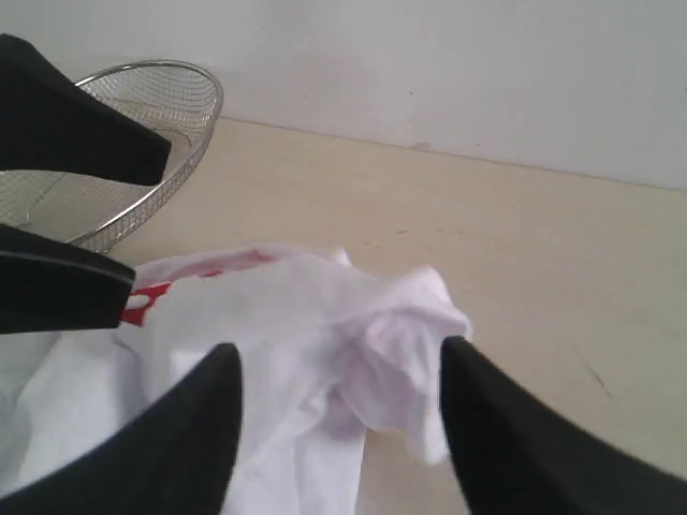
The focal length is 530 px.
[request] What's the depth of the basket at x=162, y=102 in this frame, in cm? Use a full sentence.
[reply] In camera coordinates, the basket at x=162, y=102 has a depth of 66.0 cm.
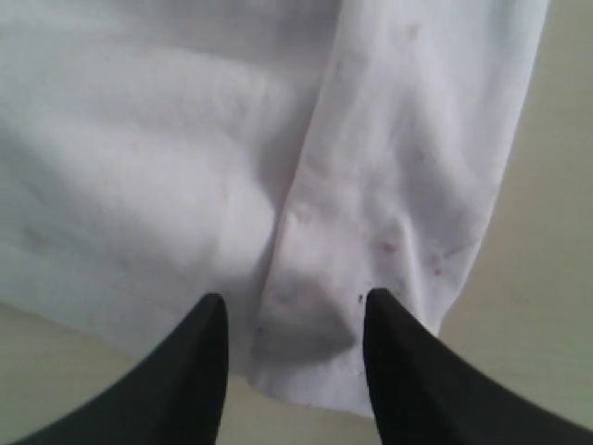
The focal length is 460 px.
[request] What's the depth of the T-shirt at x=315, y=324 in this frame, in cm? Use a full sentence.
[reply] In camera coordinates, the T-shirt at x=315, y=324 has a depth of 14.4 cm.
